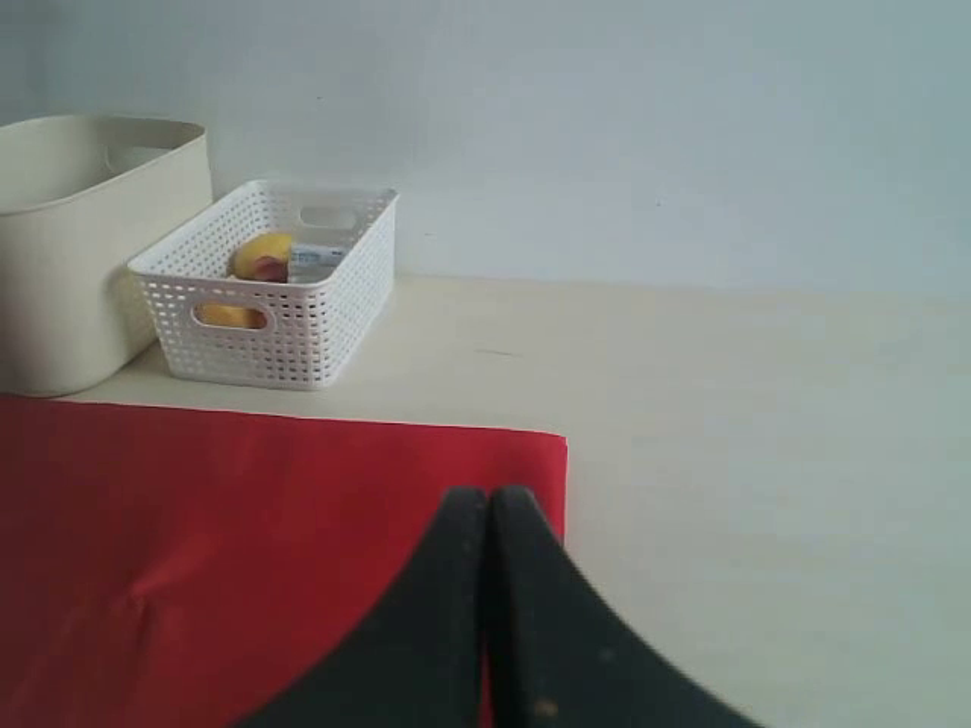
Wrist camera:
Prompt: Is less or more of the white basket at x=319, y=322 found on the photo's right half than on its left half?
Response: Less

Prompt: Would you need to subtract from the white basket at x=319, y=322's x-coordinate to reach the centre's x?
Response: No

